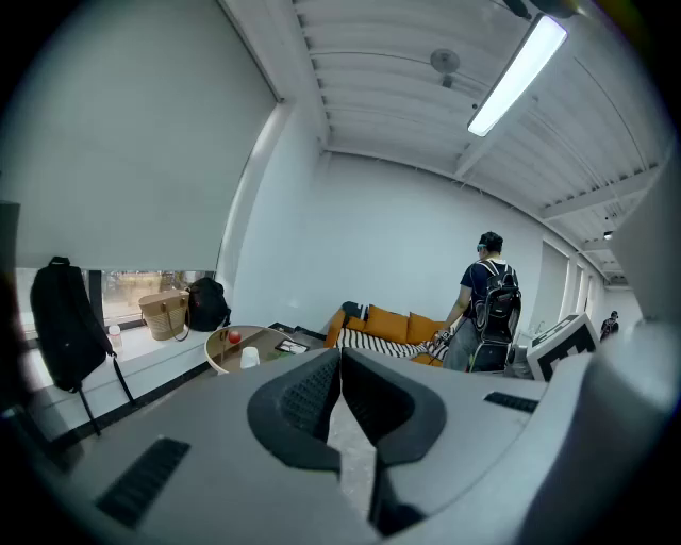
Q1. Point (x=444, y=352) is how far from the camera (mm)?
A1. Point (x=444, y=352) sits about 1580mm away.

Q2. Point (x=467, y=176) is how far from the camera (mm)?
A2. Point (x=467, y=176) sits about 1807mm away.

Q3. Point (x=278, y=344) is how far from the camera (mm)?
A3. Point (x=278, y=344) sits about 1058mm away.

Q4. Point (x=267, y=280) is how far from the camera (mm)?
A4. Point (x=267, y=280) sits about 1729mm away.

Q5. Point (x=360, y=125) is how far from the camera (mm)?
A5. Point (x=360, y=125) sits about 1732mm away.

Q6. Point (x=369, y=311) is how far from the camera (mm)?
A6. Point (x=369, y=311) sits about 1955mm away.

